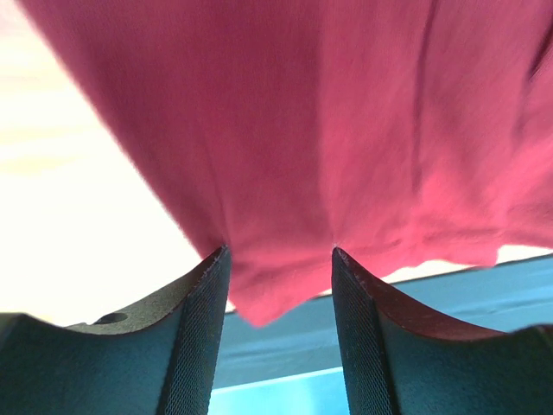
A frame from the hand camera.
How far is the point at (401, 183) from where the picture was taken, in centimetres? Approx. 13.8 cm
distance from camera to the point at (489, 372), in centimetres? Approx. 4.2 cm
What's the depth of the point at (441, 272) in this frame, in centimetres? Approx. 19.8 cm
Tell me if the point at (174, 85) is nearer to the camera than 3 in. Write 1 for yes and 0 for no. 0
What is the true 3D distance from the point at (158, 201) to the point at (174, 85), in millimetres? Approx. 49 mm
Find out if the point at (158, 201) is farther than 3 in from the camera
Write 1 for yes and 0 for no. 1
